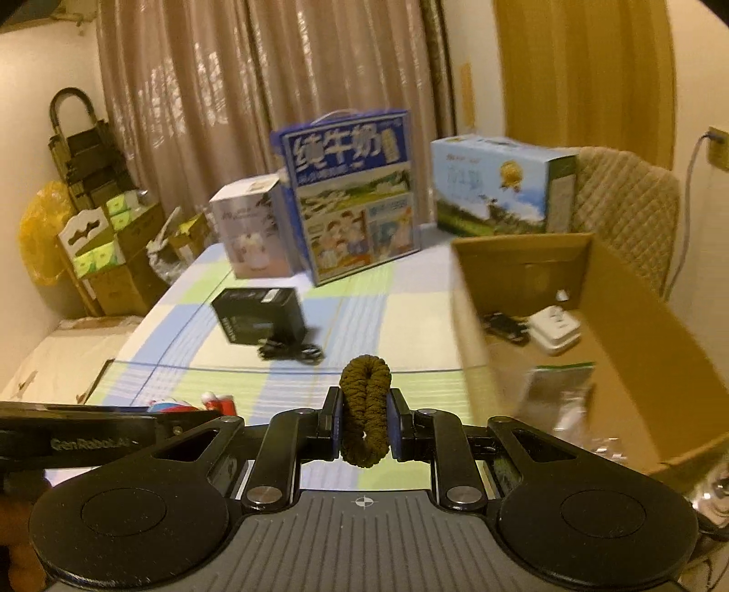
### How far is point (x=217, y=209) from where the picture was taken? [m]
Roughly 0.582 metres from the viewpoint.

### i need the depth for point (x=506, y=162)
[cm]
It's roughly 50.3 centimetres from the lens.

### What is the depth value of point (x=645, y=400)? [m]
It's about 0.276 metres away.

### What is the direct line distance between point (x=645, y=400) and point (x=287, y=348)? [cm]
approx 46.2 centimetres

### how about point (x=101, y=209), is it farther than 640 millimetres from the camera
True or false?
true

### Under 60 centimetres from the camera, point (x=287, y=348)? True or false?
true

